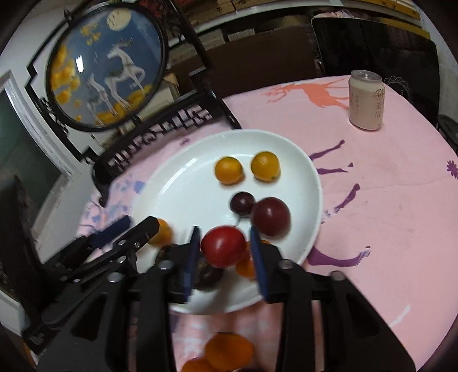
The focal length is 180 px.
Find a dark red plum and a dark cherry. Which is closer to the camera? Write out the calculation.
Dark red plum: pixel (271, 216), depth ≈ 15.2 cm
Dark cherry: pixel (242, 201), depth ≈ 18.7 cm
Compare the depths: 15.2 < 18.7
Closer to the camera: dark red plum
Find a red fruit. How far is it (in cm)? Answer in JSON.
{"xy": [222, 249], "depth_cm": 11.5}
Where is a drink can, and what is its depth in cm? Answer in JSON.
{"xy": [366, 100], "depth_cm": 17.5}
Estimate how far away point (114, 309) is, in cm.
4.4
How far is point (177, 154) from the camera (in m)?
0.294
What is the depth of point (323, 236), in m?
0.156
